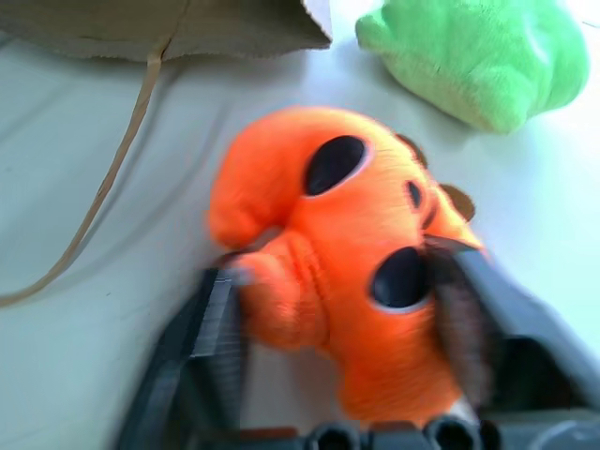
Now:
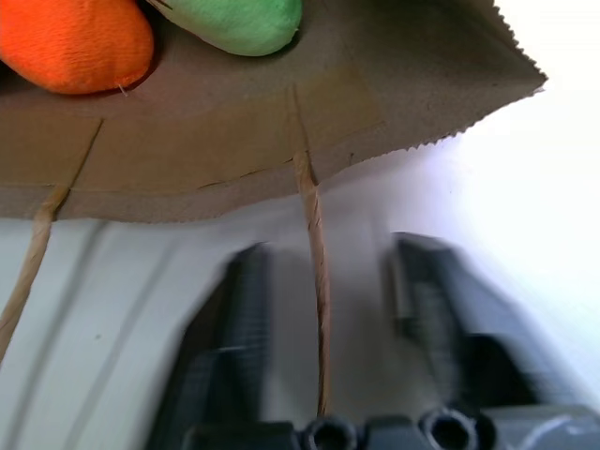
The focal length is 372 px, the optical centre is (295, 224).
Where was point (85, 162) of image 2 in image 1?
out of view
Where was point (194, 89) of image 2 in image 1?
out of view
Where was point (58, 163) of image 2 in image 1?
out of view
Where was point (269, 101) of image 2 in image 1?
out of view
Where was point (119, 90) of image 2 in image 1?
out of view
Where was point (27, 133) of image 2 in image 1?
out of view
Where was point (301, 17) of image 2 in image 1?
out of view
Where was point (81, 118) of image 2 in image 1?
out of view
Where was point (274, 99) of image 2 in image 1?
out of view
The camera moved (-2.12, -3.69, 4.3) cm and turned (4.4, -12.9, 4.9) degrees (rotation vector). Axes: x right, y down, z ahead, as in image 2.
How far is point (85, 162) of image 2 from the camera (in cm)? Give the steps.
Match in image 1: out of view, so can't triangulate
Depth by eye ≈ 12.6 cm
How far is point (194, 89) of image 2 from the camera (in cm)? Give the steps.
Match in image 1: out of view, so can't triangulate
Depth by eye ≈ 13.6 cm
